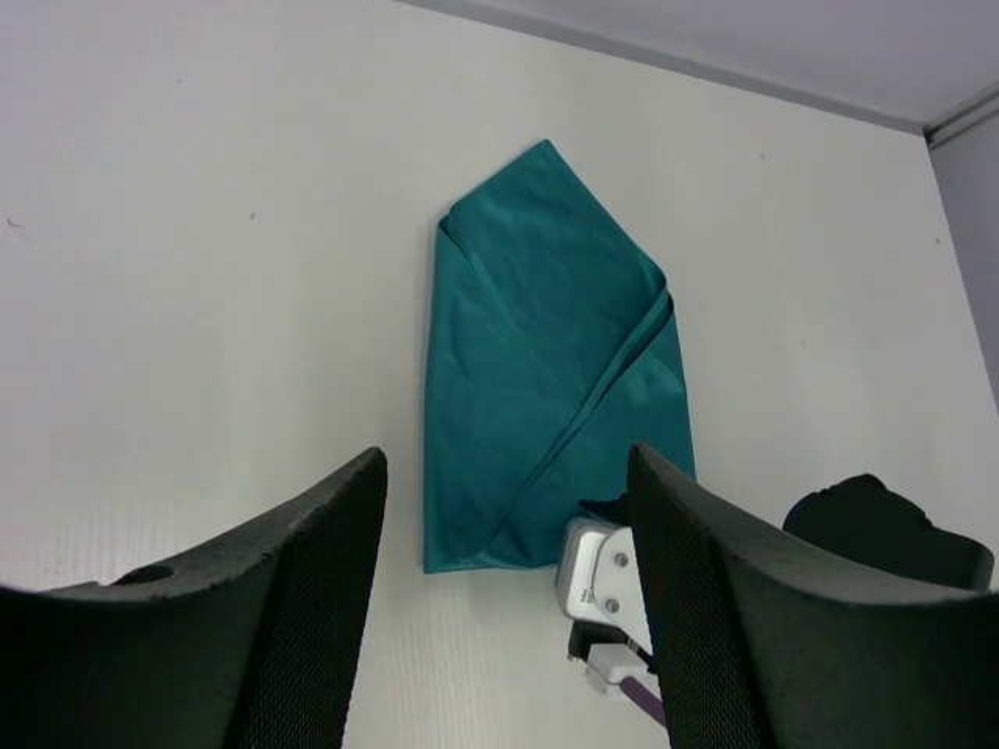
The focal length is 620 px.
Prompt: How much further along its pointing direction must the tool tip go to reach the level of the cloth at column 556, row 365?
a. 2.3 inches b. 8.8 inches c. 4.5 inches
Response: b

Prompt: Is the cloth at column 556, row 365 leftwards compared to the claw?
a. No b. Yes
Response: a

